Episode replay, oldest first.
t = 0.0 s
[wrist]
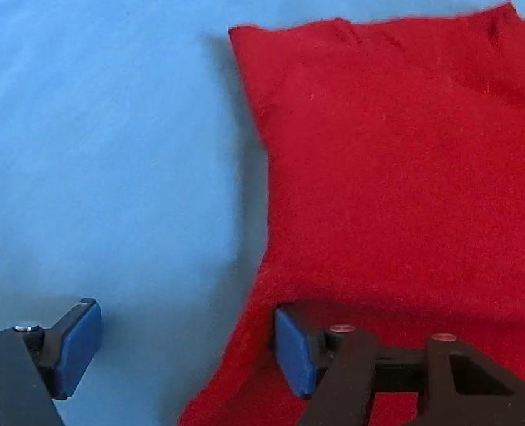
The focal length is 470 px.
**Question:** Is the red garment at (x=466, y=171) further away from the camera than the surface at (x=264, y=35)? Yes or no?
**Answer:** No.

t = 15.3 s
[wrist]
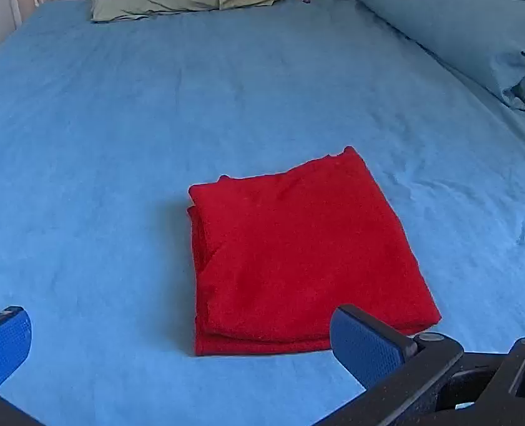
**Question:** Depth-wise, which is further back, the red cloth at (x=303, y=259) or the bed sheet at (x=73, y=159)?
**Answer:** The bed sheet.

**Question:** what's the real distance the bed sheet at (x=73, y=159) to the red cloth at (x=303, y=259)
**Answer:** ~395 mm.

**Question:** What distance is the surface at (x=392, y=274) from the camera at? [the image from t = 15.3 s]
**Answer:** ~443 mm.

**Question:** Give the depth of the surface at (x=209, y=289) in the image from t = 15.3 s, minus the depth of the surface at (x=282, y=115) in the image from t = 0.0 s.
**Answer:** 238 mm.

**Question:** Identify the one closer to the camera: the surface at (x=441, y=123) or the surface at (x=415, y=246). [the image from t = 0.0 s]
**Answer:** The surface at (x=415, y=246).

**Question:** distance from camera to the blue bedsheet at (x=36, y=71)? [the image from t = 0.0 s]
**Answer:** ~202 mm.

